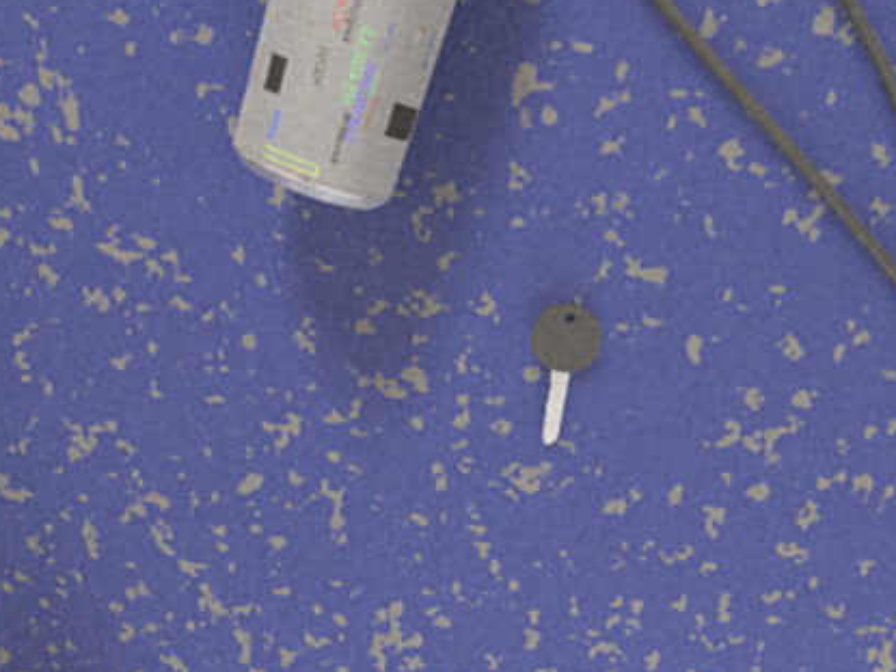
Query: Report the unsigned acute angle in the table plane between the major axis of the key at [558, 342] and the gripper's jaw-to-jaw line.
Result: Approximately 82 degrees.
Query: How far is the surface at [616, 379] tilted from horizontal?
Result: Approximately 0 degrees.
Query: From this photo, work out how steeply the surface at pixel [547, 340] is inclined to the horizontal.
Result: Approximately 0 degrees.
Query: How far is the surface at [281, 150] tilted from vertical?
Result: Approximately 83 degrees.
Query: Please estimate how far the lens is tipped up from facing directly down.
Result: Approximately 18 degrees.
